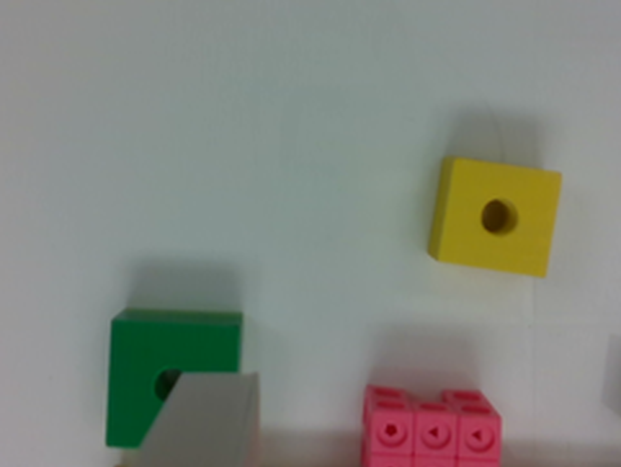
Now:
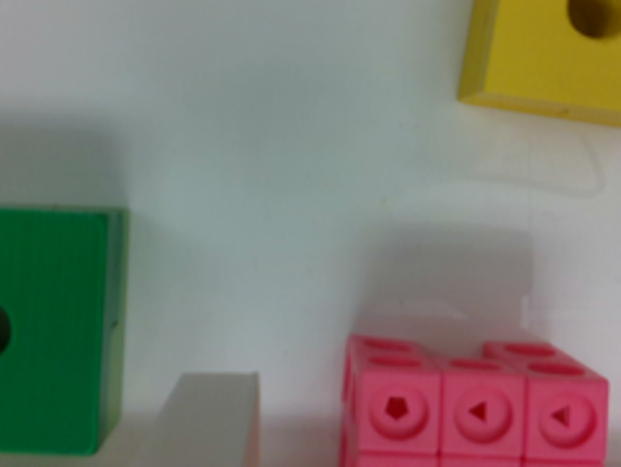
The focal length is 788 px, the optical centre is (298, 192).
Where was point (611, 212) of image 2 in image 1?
[515, 317]
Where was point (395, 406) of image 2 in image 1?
[390, 429]
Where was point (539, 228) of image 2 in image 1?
[474, 326]
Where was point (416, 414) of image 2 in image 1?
[401, 433]
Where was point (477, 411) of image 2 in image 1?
[433, 432]
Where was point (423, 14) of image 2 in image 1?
[408, 205]
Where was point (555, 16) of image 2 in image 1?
[474, 223]
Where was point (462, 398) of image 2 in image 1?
[425, 425]
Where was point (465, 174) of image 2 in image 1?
[432, 295]
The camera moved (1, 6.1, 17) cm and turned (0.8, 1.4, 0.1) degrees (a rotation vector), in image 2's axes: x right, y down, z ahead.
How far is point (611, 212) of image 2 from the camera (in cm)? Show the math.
Match in image 1: (515, 317)
Lens distortion: small
Corrected for the turn = (515, 317) rotated by (-0.8, -1.4, -0.1) degrees = (495, 327)
Parallax in x = 495 − 611 = -116 px
Pixels from centre = 495 − 298 = 197 px
Depth = (focal length × move right − pixels from centre × move ahead) ÷ parallax = (788 × 1 − 197 × 17) ÷ (-116) = (788 − 3349) ÷ (-116) = -2561 ÷ (-116) = 22.1 cm
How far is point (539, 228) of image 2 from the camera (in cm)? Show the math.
Match in image 1: (474, 326)
Lens distortion: small
Corrected for the turn = (474, 326) rotated by (-0.8, -1.4, -0.1) degrees = (455, 336)
Parallax in y = 336 − 228 = 108 px
Pixels from centre = 336 − 192 = 144 px
Depth = (focal length × move down − pixels from centre × move ahead) ÷ parallax = (788 × 6.1 − 144 × 17) ÷ 108 = (4806.8 − 2448) ÷ 108 = 2358.8 ÷ 108 = 21.8 cm
